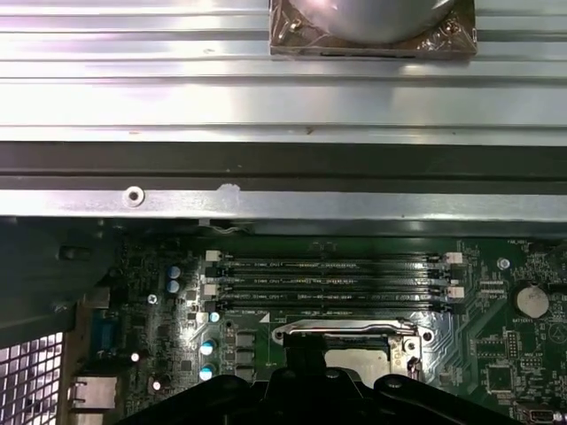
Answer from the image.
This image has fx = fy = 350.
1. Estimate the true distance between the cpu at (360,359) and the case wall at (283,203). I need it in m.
About 0.166 metres, straight-line.
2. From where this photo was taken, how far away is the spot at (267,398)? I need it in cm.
Its depth is about 10.0 centimetres.
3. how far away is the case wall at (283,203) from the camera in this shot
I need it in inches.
Depth: 3.3 inches.
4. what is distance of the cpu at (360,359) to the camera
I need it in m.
I'd estimate 0.215 metres.
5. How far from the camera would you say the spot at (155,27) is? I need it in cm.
The camera is 27.7 centimetres from the spot at (155,27).
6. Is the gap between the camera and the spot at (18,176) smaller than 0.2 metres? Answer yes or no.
Yes
